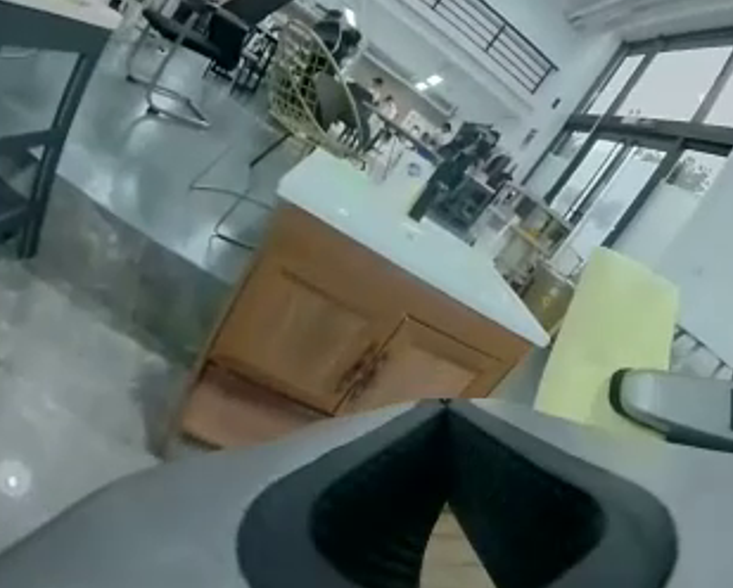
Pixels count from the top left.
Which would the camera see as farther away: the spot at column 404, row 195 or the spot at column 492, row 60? The spot at column 492, row 60.
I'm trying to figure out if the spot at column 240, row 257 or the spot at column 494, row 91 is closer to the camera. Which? The spot at column 240, row 257.
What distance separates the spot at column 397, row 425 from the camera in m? Roughly 0.1 m.
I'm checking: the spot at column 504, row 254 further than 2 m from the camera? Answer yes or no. Yes.
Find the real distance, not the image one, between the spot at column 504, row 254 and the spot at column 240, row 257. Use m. Roughly 2.3 m.
